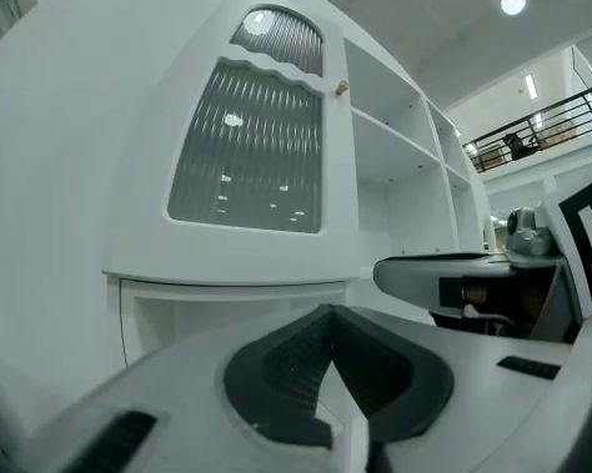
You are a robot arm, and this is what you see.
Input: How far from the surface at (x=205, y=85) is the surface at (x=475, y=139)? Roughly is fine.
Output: Approximately 567 cm
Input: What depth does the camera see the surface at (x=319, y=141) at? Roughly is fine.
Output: Approximately 26 cm
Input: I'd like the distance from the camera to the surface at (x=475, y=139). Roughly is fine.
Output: Approximately 296 cm
